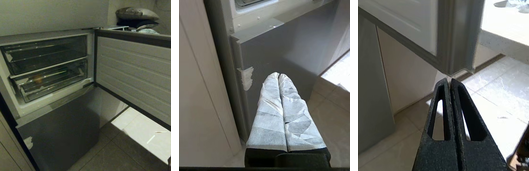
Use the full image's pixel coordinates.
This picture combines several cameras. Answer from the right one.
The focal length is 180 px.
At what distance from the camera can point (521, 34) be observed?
17.23 inches

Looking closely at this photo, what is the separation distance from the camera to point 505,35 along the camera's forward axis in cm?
42.8

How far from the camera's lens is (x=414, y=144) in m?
1.128

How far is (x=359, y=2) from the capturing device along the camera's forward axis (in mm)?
635

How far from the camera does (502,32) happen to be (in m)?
0.439

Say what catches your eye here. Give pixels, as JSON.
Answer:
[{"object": "tiled floor", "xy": [496, 93]}]

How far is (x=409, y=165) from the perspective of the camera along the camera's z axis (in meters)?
1.019

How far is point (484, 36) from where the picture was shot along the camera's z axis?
1.486ft
